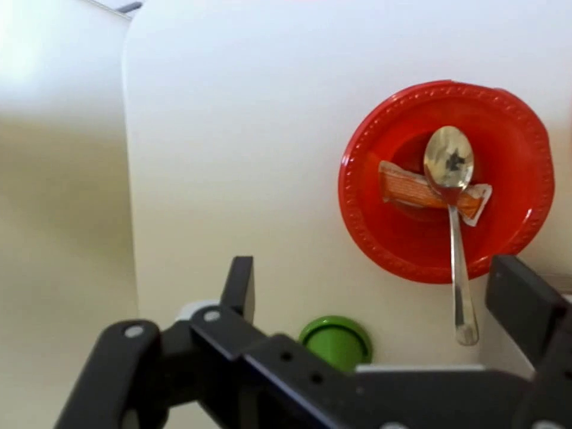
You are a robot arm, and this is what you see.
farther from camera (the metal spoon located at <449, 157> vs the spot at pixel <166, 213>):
the spot at pixel <166, 213>
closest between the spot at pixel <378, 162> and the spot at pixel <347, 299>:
the spot at pixel <378, 162>
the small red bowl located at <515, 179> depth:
0.33 m
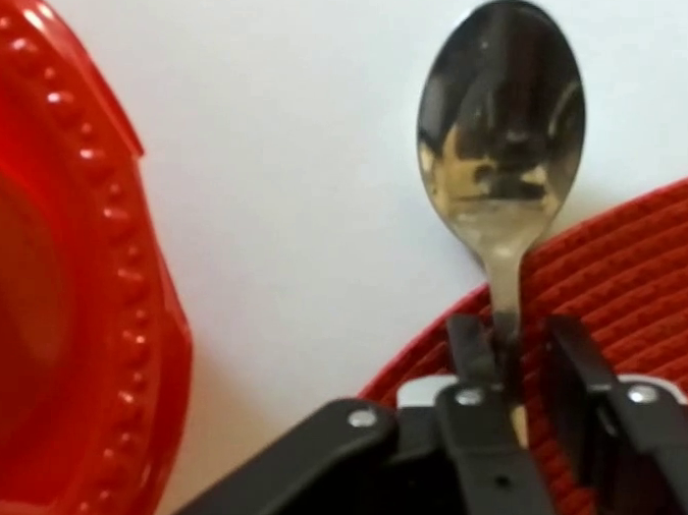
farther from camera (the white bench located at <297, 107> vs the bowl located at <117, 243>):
the white bench
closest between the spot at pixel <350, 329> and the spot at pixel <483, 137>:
the spot at pixel <483, 137>
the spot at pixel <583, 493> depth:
0.13 m
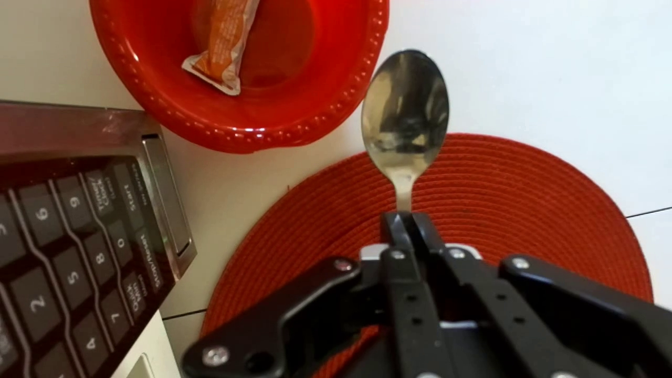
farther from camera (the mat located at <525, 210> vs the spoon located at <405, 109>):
the mat
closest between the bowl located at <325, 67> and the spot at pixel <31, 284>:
the spot at pixel <31, 284>
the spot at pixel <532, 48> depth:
0.27 m
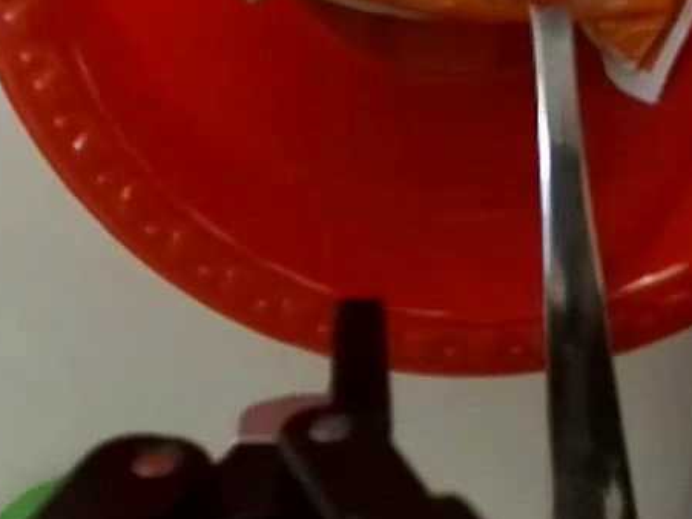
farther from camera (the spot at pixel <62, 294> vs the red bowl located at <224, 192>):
the spot at pixel <62, 294>
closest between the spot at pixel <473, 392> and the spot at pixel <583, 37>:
the spot at pixel <583, 37>
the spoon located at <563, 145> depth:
0.18 m
